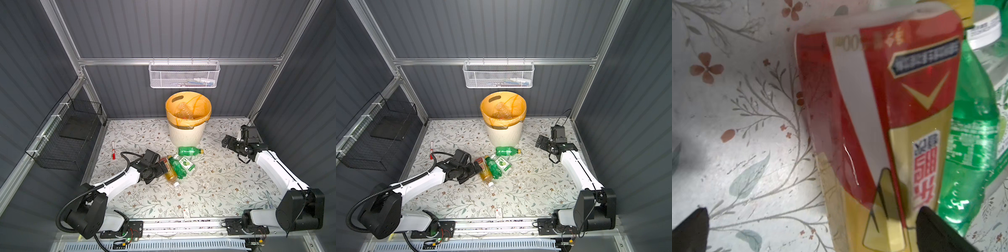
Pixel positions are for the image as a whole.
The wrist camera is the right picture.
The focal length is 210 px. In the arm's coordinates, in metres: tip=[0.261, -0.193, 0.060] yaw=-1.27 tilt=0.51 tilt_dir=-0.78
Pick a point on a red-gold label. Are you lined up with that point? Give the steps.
Red-gold label: at (885, 106)
Where the gripper would land: (775, 167)
Gap right in the picture ≈ 0.022 m
Gap up in the picture ≈ 0.051 m
Picture right, in the arm's axes = (cos(yaw), sin(yaw)) = (cos(-1.27), sin(-1.27)) = (0.296, -0.955)
Picture up, in the arm's axes = (-sin(yaw), cos(yaw)) = (0.955, 0.296)
Move = gap right × picture right + gap up × picture up = 0.022 × (0.296, -0.955) + 0.051 × (0.955, 0.296) = (0.055, -0.006) m
Goal = tip + move = (0.261, -0.193) + (0.055, -0.006) = (0.316, -0.199) m
Distance to move = √(0.055² + (-0.006)²) = 0.055 m
Lined up (within 0.02 m)? 0.055 ≥ 0.02, so no
